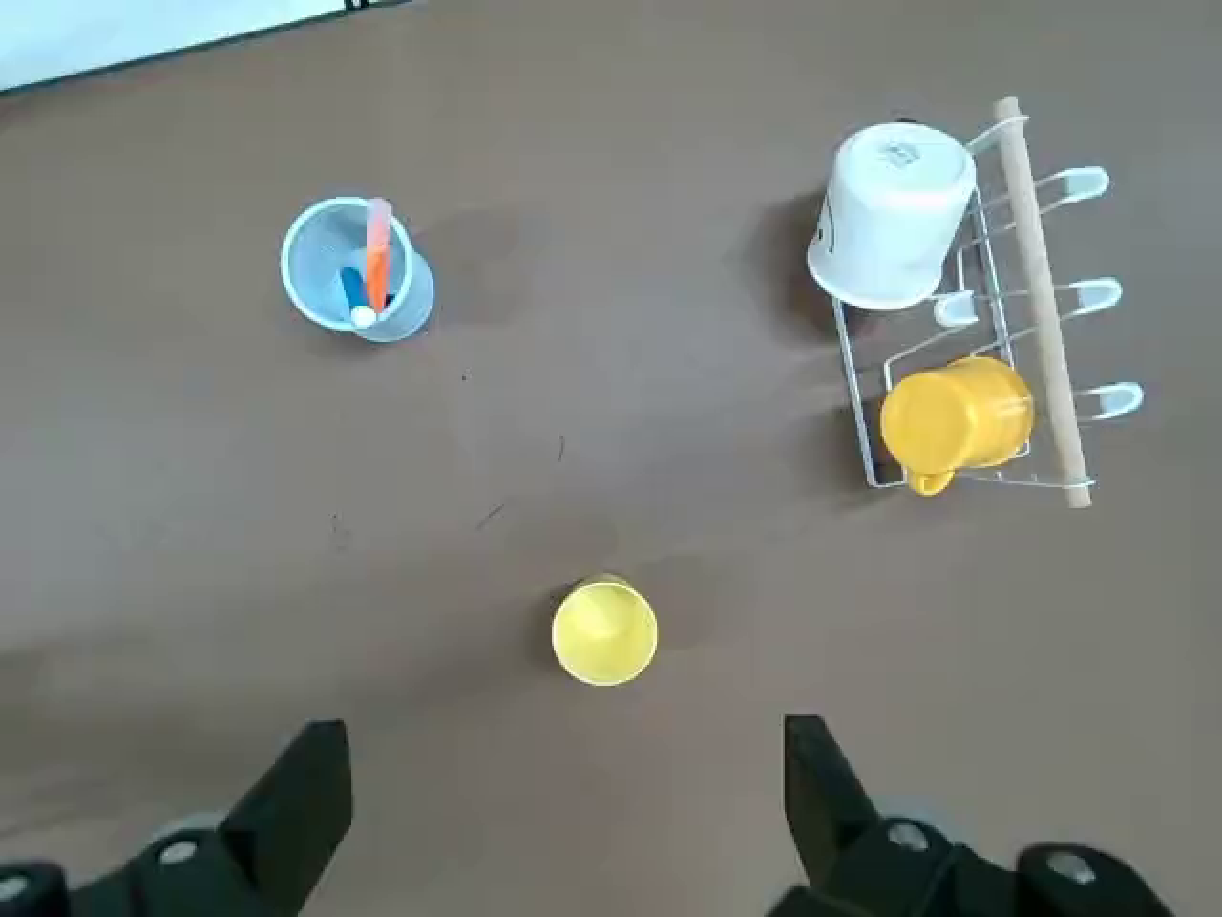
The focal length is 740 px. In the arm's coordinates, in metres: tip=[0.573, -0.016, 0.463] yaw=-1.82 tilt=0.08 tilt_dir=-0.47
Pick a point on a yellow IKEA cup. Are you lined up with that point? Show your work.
Yellow IKEA cup: at (961, 415)
Going straight down, the gripper lands at: (595, 507)
Offset right in the image ≈ 0.224 m
Offset up in the image ≈ 0.070 m
Image right, in the arm's axes = (cos(yaw), sin(yaw)) = (cos(-1.82), sin(-1.82)) = (-0.247, -0.969)
Image up, in the arm's axes = (-sin(yaw), cos(yaw)) = (0.969, -0.247)
Move = offset right × image right + offset up × image up = 0.224 × (-0.247, -0.969) + 0.070 × (0.969, -0.247) = (0.013, -0.234) m
Target = tip + move = (0.573, -0.016) + (0.013, -0.234) = (0.586, -0.250) m
Distance to move = √(0.013² + (-0.234)²) = 0.234 m
Lined up (within 0.02 m)? 0.234 ≥ 0.02, so no
